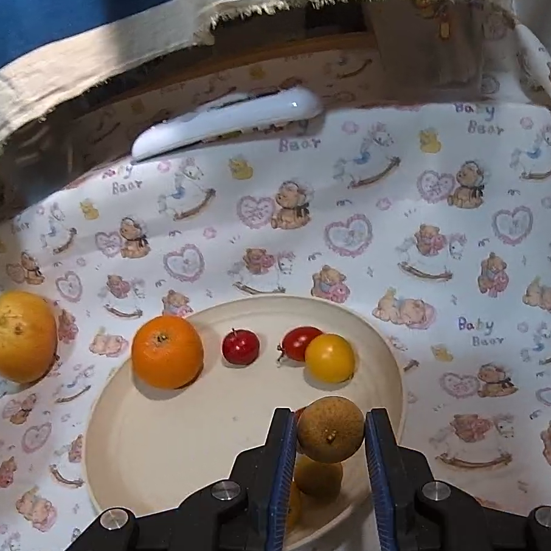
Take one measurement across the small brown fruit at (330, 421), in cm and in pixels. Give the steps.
True size ≈ 2.4 cm
Endpoints: (330, 396), (330, 464)
Size in the image = 464 − 396 = 68 px
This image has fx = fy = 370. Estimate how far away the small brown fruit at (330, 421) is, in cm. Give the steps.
Distance = focal length × true size ÷ size in the image = 370 × 2.4 ÷ 68 = 13.1 cm
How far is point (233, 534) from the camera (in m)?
0.07
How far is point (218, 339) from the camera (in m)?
0.27
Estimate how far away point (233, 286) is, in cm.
29.5
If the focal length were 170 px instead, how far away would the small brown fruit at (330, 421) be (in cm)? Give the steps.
Distance = focal length × true size ÷ size in the image = 170 × 2.4 ÷ 68 = 6.0 cm
